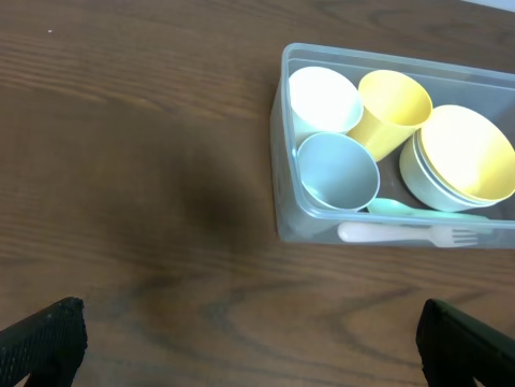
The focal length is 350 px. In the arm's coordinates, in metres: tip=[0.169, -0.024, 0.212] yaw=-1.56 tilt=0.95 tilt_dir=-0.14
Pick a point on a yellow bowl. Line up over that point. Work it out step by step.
Yellow bowl: pixel (470, 155)
Spot straight below the gripper: (191, 355)
Error right in the picture ≈ 0.299 m
Error up in the picture ≈ 0.211 m
Picture right, in the arm's axes = (cos(yaw), sin(yaw)) = (cos(-1.56), sin(-1.56)) = (0.011, -1.000)
Picture up, in the arm's axes = (-sin(yaw), cos(yaw)) = (1.000, 0.011)
Move = error right × picture right + error up × picture up = 0.299 × (0.011, -1.000) + 0.211 × (1.000, 0.011) = (0.214, -0.297) m
Goal = tip + move = (0.169, -0.024) + (0.214, -0.297) = (0.383, -0.321) m
Distance to move = √(0.214² + (-0.297)²) = 0.366 m
Lined up already (within 0.02 m)? 0.366 ≥ 0.02, so no
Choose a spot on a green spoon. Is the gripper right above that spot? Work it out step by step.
Green spoon: pixel (384, 205)
Spot straight below the gripper: (191, 355)
Error right in the picture ≈ 0.198 m
Error up in the picture ≈ 0.153 m
Picture right, in the arm's axes = (cos(yaw), sin(yaw)) = (cos(-1.56), sin(-1.56)) = (0.011, -1.000)
Picture up, in the arm's axes = (-sin(yaw), cos(yaw)) = (1.000, 0.011)
Move = error right × picture right + error up × picture up = 0.198 × (0.011, -1.000) + 0.153 × (1.000, 0.011) = (0.155, -0.196) m
Goal = tip + move = (0.169, -0.024) + (0.155, -0.196) = (0.324, -0.220) m
Distance to move = √(0.155² + (-0.196)²) = 0.250 m
Lined up (within 0.02 m)? 0.250 ≥ 0.02, so no
